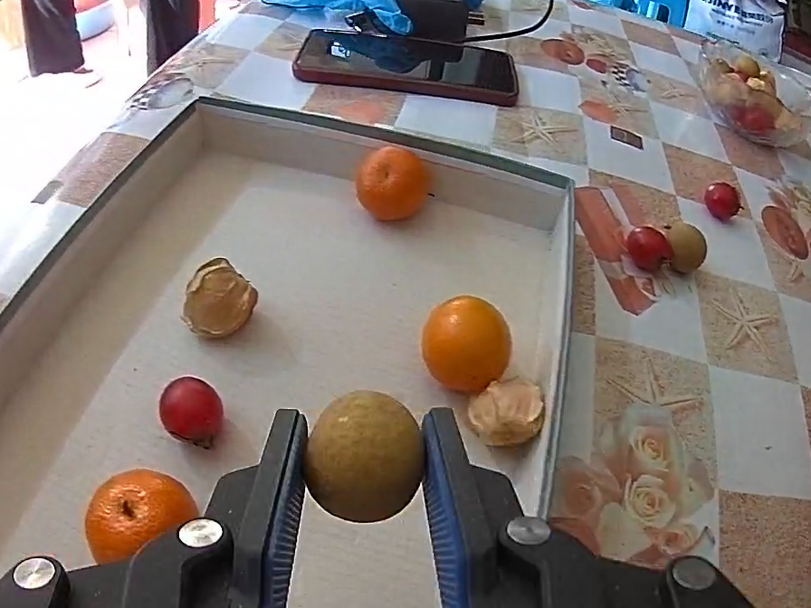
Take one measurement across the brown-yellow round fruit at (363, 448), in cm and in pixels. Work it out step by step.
True size ≈ 2.7 cm
Edges: (363, 391), (363, 521)
Size in pixels = 521 - 391 = 130 px
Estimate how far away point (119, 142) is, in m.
0.31
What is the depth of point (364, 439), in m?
0.10
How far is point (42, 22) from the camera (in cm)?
116.8
